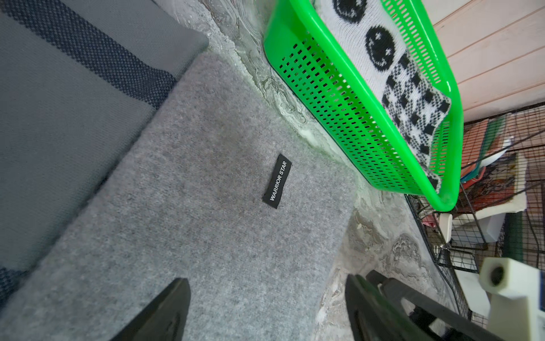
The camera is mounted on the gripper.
Note to self: check how much farther pixel (280,186) is from the camera than pixel (228,190). [metres] 0.028
Given pixel (452,187) and pixel (97,24), return the one farther from the camera. pixel (452,187)
Camera-to-pixel (136,56) range? [metres] 0.154
which of pixel (182,298) and pixel (354,250) does the camera see from farther away pixel (354,250)
How far does pixel (354,250) sit from pixel (280,186)? [metres] 0.183
how far is pixel (136,56) from pixel (97,24) in real life
[metres] 0.030
